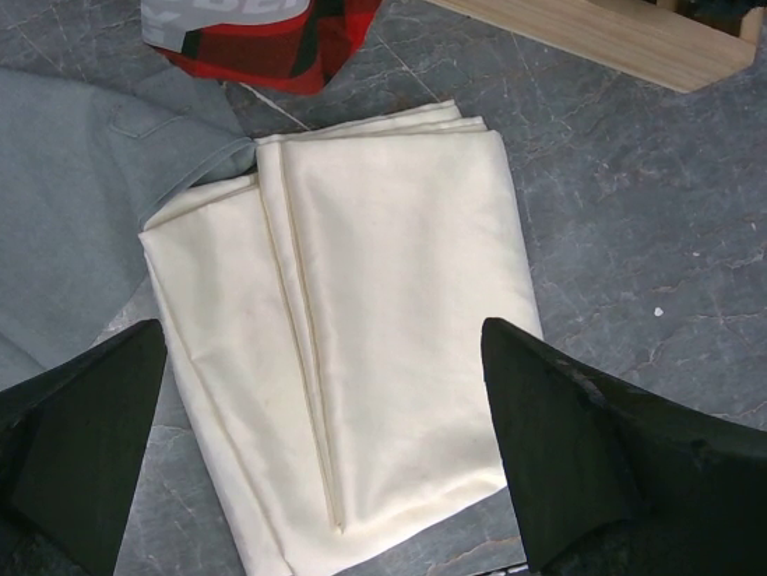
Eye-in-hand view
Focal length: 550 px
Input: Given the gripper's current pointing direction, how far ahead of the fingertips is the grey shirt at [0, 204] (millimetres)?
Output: 131 mm.
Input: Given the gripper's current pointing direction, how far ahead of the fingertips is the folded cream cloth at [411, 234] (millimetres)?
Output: 141 mm.
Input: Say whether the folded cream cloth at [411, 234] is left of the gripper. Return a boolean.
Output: False
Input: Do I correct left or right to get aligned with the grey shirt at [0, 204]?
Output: Left.
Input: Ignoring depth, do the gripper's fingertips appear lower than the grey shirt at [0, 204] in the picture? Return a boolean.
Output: True.
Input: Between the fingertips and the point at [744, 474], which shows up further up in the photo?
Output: The fingertips.
